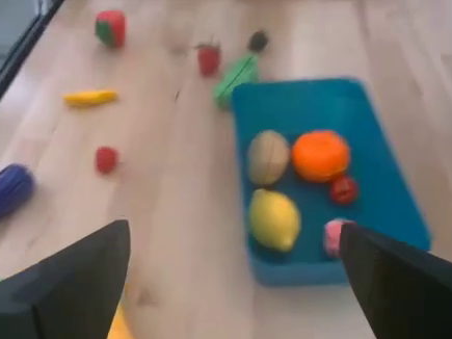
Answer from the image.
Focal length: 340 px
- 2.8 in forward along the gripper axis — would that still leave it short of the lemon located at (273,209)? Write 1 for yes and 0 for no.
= 1
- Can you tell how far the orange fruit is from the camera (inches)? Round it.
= 12
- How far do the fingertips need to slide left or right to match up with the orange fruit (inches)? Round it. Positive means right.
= +4
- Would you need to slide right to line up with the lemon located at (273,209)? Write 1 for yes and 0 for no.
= 1
